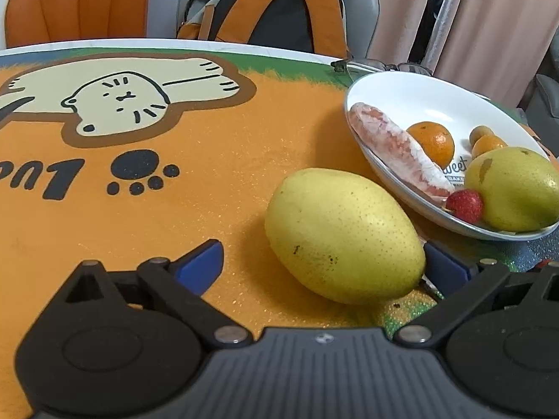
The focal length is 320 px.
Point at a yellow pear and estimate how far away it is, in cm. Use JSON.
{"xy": [343, 241], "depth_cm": 12.4}
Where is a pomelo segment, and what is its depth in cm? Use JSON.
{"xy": [398, 148], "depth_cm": 18.2}
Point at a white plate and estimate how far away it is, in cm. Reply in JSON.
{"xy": [411, 89], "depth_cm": 29.9}
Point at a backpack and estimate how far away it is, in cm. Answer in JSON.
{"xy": [276, 9], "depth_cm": 57.2}
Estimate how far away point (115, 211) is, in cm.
16.3
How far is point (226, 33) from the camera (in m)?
0.538
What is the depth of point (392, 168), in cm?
18.7
